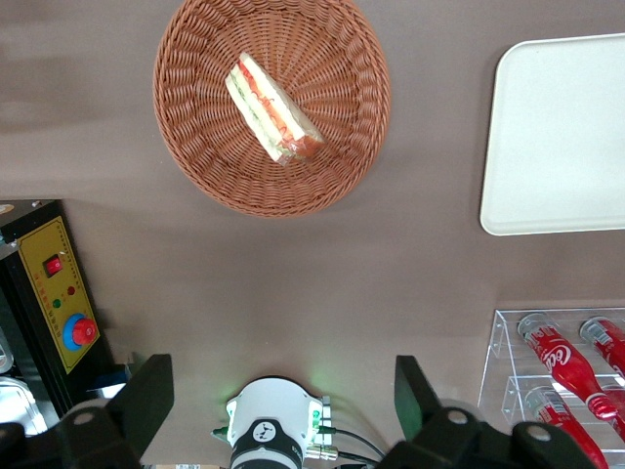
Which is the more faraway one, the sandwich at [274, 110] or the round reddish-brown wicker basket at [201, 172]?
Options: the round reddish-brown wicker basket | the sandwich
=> the round reddish-brown wicker basket
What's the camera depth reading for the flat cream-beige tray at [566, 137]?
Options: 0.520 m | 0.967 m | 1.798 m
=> 0.520 m
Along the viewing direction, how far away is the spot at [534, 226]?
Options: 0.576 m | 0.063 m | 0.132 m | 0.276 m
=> 0.576 m
